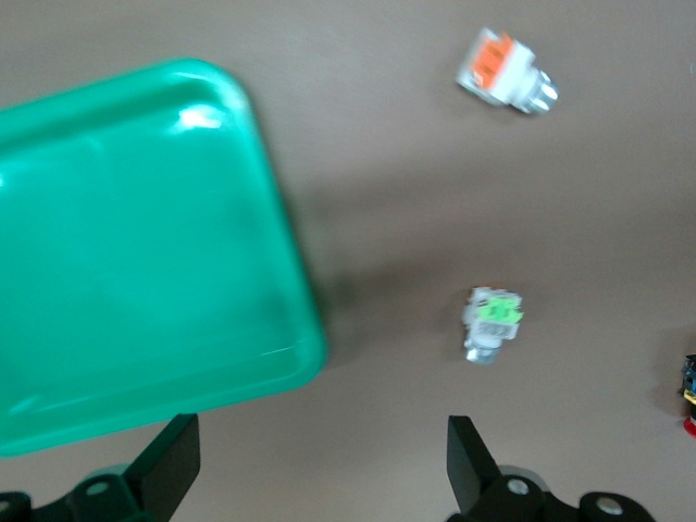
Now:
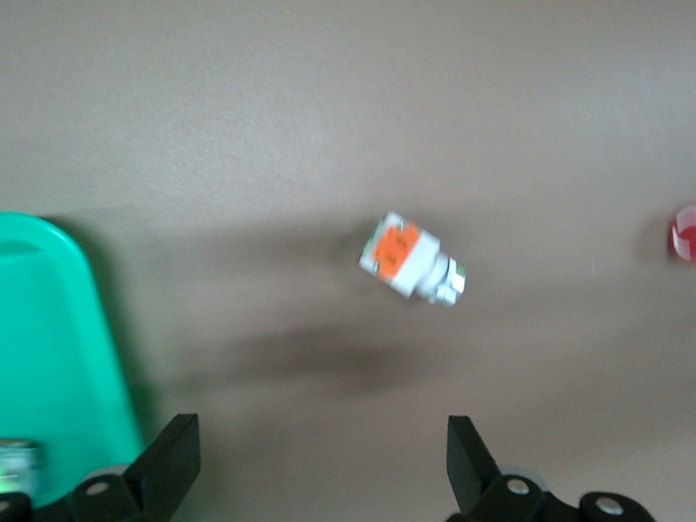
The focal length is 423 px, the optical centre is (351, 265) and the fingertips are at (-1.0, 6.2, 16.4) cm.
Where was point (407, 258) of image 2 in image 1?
[504, 70]
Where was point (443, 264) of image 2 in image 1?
[535, 79]
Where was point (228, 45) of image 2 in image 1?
out of view
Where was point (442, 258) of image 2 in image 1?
[534, 73]
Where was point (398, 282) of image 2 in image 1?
[496, 93]
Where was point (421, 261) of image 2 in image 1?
[516, 73]
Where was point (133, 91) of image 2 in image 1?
out of view
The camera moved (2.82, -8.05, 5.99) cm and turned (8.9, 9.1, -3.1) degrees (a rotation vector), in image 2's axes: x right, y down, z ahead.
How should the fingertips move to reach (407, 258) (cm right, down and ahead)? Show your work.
In image 1: (504, 70)
Lens distortion: small
Without the rotation = (504, 70) rotated by (-8.9, -9.1, 3.1) degrees = (433, 157)
Parallax in y = 157 - 258 = -101 px
Pixels from centre = 157 - 265 = -108 px
Depth = (focal length * move down - pixels from centre * move ahead) / parallax = (423 * (-8.05) - (-108) * 5.99) / (-101) = (-3405.15 - (-646.92)) / (-101) = -2758.23 / (-101) = 27.3 cm
Right of the camera = (x - centre x) * depth / focal length = (407 - 351) * 27.3 / 423 = 3.6 cm
Down from the camera = (y - centre y) * depth / focal length = (258 - 265) * 27.3 / 423 = -0.5 cm
From the fingertips = (right, down, depth) - fingertips = (3.6, -0.5, 27.3) - (-1.0, 6.2, 16.4) = (4.6, -6.7, 10.9) cm
Would the fingertips close on that exact spot? no
